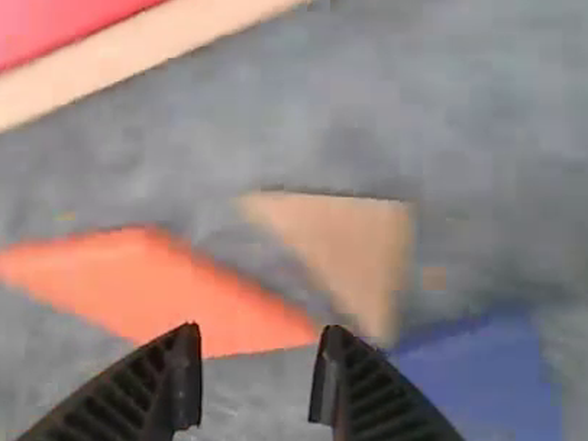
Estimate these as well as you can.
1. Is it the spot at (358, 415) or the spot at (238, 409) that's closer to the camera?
spot at (358, 415)
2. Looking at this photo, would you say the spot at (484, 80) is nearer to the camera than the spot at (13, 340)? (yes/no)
Yes
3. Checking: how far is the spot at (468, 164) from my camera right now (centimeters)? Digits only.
14.9
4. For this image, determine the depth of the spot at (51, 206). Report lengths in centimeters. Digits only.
14.9
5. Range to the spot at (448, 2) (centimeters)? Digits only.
13.5
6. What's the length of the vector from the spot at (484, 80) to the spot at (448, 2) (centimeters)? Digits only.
1.8
